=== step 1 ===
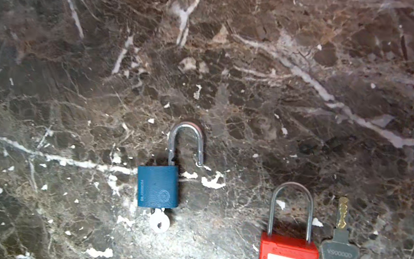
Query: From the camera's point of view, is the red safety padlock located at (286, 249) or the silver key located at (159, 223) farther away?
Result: the silver key
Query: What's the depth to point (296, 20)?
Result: 19.3 cm
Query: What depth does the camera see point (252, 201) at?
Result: 18.5 cm
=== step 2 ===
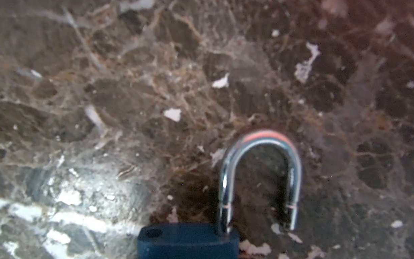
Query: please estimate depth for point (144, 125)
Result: 8.3 cm
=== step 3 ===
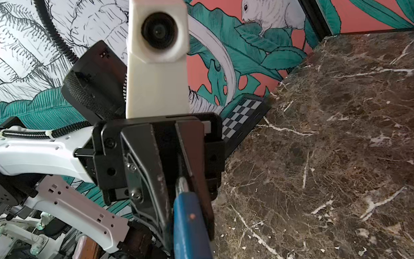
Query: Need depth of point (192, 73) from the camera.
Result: 73.8 cm
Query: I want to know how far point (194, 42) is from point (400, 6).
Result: 49.2 cm
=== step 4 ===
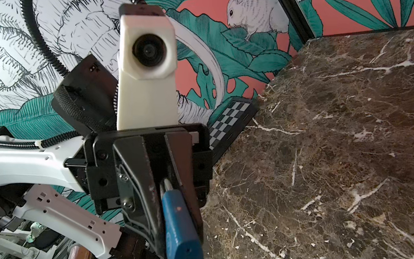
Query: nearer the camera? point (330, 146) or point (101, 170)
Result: point (101, 170)
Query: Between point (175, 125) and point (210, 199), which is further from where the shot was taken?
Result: point (210, 199)
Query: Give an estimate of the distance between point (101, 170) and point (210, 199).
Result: 45.3 cm
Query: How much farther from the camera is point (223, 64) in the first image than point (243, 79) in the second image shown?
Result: 11.9 cm
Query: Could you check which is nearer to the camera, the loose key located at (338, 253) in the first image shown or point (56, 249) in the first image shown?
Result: the loose key located at (338, 253) in the first image shown
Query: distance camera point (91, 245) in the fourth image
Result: 42.4 cm
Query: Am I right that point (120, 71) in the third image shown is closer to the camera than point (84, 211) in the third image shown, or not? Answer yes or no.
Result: yes
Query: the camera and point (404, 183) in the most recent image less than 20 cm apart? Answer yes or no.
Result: no
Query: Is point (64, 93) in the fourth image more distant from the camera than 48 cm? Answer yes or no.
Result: no
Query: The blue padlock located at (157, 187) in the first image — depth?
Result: 19.0 cm
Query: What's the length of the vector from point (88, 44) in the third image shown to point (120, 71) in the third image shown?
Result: 50.9 cm
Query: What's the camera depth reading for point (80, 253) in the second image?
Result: 8.7 cm
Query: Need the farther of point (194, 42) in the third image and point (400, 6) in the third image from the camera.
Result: point (194, 42) in the third image
